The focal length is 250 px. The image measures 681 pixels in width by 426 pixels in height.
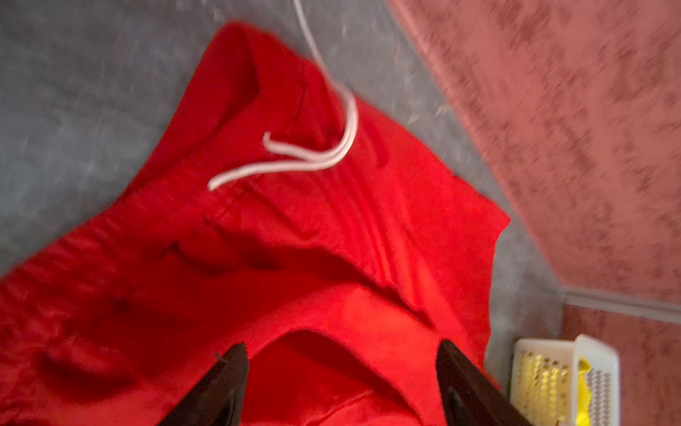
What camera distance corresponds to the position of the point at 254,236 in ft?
0.673

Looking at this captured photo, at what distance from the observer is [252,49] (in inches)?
8.02

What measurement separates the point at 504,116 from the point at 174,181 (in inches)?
18.65

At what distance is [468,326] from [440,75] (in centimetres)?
38.0

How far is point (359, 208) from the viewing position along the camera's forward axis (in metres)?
0.263

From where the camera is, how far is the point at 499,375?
1.563 ft

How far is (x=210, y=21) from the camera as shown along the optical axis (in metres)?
0.209

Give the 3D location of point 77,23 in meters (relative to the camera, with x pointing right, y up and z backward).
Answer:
(-0.168, 0.113, -0.163)

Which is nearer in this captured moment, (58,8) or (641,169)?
(58,8)

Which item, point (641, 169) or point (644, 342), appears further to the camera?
point (644, 342)

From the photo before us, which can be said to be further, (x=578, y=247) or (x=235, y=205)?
(x=578, y=247)

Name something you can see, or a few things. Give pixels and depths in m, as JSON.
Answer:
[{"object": "waistband", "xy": [72, 248], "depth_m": 0.146}]

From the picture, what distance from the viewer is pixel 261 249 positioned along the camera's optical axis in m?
0.210

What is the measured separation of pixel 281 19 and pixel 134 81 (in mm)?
141

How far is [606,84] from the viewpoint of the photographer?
321mm

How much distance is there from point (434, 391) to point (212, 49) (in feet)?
1.338

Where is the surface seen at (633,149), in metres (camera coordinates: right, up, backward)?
(0.423, 0.086, -0.365)

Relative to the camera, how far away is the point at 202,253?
18.8 centimetres
